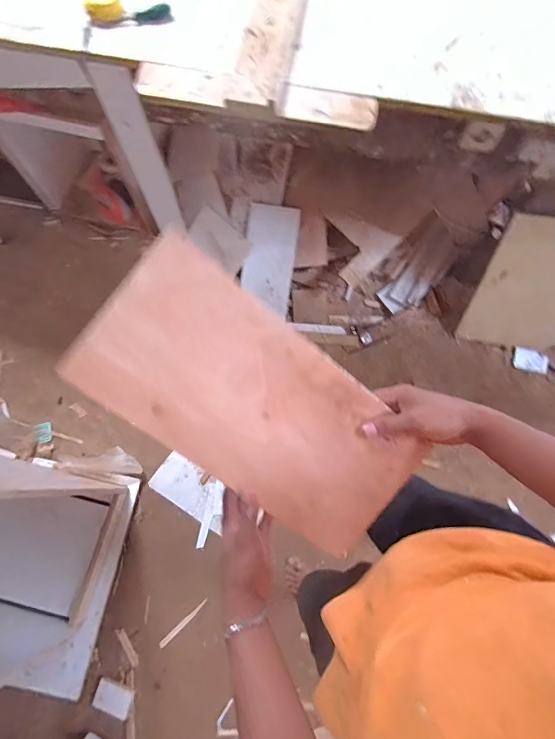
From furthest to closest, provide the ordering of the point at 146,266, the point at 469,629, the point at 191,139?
the point at 191,139 → the point at 146,266 → the point at 469,629

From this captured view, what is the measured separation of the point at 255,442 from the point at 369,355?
43.83 inches

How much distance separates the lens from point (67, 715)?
1203mm

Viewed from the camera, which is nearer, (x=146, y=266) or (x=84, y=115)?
(x=146, y=266)

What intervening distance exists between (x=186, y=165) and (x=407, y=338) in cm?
105.3

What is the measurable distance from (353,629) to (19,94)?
4.815ft

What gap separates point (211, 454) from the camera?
45.2cm

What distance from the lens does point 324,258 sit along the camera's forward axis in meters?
1.451

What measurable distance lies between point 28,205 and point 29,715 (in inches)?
71.33

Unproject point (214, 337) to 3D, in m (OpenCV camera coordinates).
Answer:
(-0.071, -0.036, 0.429)

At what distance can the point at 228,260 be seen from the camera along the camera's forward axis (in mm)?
1437

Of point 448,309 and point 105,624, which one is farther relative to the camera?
point 448,309

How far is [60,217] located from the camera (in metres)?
1.587

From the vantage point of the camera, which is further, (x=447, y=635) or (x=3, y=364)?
(x=3, y=364)

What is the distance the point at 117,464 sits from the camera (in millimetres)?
1323

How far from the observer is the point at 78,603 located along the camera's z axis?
3.830 feet

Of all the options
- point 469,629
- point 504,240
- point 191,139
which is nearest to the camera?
point 469,629

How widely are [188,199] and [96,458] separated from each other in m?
1.001

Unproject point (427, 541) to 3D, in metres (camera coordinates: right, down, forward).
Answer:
(0.196, 0.224, 0.498)

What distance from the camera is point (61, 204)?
5.235 feet

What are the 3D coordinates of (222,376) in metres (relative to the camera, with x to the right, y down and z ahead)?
(-0.064, 0.008, 0.439)

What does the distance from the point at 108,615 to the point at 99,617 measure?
0.083 feet

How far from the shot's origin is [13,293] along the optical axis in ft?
5.064
